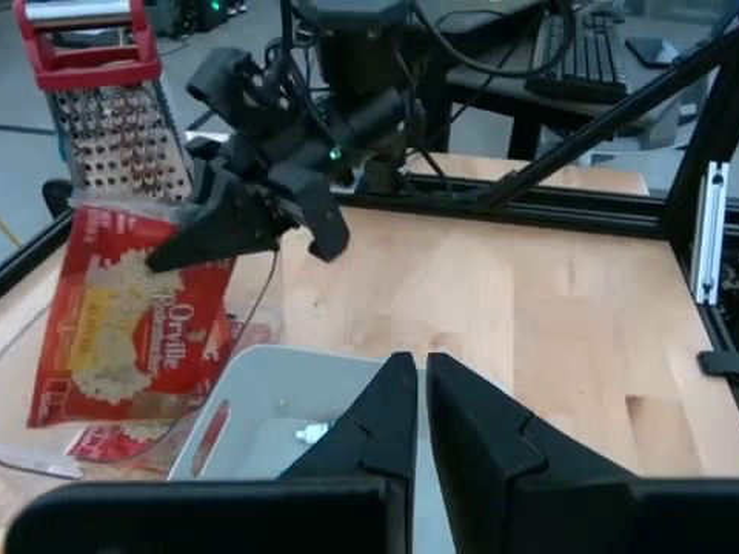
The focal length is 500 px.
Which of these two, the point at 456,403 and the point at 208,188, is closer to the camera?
the point at 456,403

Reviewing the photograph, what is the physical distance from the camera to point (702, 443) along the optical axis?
39.0cm

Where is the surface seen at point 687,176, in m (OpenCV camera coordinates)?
(0.352, -0.112, 0.548)

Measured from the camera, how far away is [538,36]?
90.7 cm

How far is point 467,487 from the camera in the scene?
7.6cm

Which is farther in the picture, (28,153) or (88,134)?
(28,153)

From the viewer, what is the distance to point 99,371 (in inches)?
13.19

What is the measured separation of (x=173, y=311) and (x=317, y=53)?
19.5 cm

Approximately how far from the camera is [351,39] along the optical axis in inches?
11.47

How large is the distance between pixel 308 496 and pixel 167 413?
14.71 inches

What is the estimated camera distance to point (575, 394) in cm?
42.8

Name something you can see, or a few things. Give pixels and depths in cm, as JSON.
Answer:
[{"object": "red popcorn bag", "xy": [127, 314], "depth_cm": 32.8}]

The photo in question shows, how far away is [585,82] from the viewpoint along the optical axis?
747mm

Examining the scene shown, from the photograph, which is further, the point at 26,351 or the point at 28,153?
the point at 28,153

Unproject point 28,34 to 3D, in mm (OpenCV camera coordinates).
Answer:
(-317, -226, 462)

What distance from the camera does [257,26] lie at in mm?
4540

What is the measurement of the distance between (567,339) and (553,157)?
0.773ft

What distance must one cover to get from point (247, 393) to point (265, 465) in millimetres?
58
